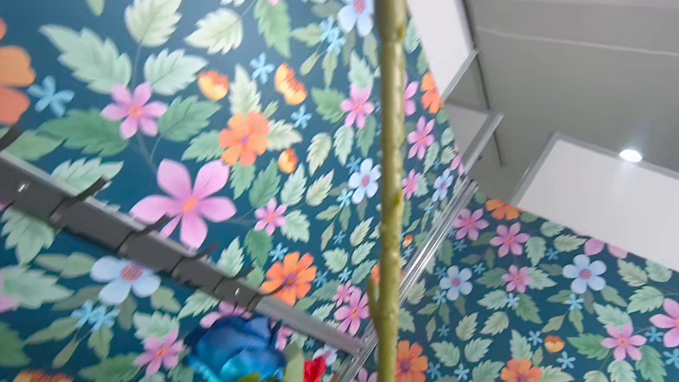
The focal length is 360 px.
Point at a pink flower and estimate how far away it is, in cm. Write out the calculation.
Location: (190, 204)
Opposite edges: (157, 176), (225, 220)
Span in pixels = √((225 − 157)² + (220 − 176)²) = 81 px
Physical span ≈ 11.0 cm
Depth = focal length × physical span / span in pixels = 360 × 11.0 / 81 = 48.9 cm
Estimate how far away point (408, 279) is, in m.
1.005
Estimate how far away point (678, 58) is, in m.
1.510
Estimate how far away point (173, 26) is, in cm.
42.5
